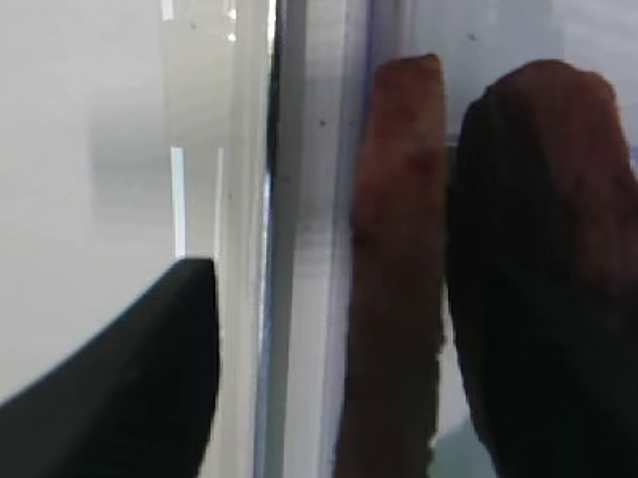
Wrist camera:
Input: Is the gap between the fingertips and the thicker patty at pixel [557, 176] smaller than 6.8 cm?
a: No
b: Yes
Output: b
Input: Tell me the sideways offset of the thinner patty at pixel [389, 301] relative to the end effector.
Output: Right: 0.6 cm
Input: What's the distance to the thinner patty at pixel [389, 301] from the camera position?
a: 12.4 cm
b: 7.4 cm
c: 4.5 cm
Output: a
